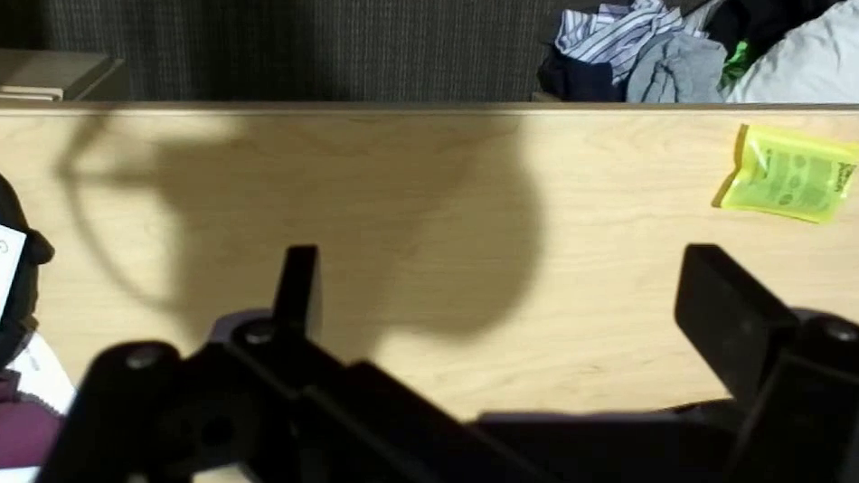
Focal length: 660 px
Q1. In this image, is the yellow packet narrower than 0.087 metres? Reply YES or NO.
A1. YES

